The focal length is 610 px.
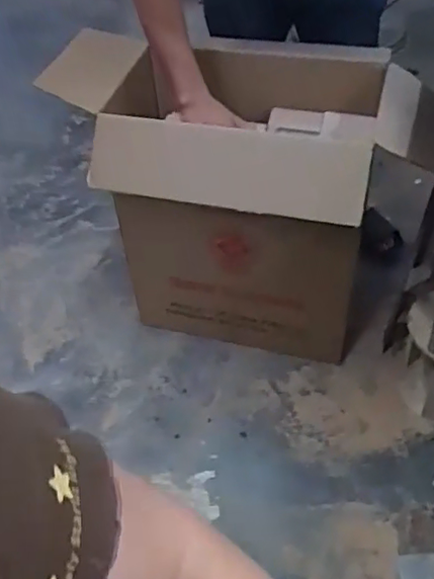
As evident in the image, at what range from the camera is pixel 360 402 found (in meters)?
1.277

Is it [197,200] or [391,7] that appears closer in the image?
[197,200]

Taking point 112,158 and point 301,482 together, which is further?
point 301,482

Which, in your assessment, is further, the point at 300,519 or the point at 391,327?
the point at 391,327

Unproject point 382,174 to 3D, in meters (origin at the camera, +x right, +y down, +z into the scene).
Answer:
(0.475, -0.330, 1.742)

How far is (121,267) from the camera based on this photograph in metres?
1.540

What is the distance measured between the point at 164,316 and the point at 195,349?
10.4 cm

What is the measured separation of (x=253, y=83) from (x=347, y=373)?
2.084ft

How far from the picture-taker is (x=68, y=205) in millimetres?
1725

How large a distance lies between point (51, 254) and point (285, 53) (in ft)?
2.811

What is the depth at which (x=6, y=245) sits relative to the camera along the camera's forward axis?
168.9 centimetres

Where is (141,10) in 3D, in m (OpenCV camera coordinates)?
(-0.118, -0.434, 0.927)

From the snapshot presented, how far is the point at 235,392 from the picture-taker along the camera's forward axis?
1303 millimetres

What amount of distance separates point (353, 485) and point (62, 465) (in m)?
1.023

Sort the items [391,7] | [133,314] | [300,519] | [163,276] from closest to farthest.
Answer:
[300,519]
[163,276]
[133,314]
[391,7]

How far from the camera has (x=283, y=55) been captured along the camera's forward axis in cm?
113.6

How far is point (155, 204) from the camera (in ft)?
3.369

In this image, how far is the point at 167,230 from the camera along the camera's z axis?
3.603ft

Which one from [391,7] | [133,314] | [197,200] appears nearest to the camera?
[197,200]

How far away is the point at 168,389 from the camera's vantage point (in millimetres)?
1324

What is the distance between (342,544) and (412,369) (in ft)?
1.284

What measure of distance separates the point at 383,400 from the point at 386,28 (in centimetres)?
199.4

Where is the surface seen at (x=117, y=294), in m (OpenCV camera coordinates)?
(-0.251, 0.011, 1.526)
